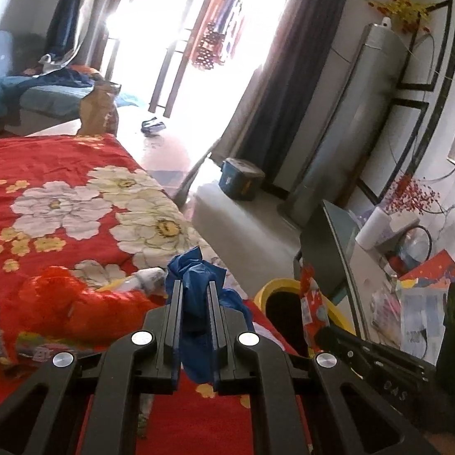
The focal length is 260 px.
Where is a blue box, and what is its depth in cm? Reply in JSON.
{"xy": [241, 179], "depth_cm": 186.9}
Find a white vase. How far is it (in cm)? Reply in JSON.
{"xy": [379, 221], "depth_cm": 92.9}
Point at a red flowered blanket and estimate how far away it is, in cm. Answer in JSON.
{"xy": [6, 209], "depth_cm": 31.8}
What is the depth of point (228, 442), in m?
0.175
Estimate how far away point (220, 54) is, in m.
2.388
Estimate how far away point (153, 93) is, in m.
2.276
